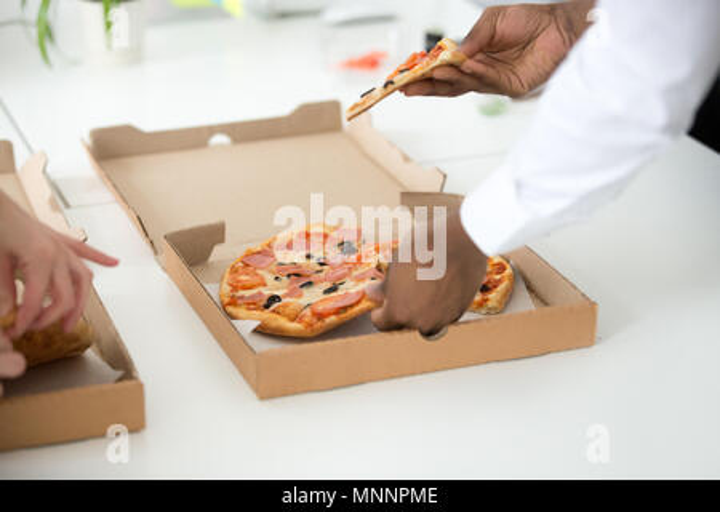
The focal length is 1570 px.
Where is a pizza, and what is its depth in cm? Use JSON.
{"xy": [322, 282], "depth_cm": 144.6}
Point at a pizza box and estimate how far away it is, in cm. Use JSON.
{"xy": [277, 173], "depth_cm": 170.8}
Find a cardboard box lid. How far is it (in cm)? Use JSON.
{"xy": [250, 172], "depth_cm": 171.4}
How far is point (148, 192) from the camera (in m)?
1.652
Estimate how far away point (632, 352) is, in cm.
137.8
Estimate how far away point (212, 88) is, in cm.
203.7
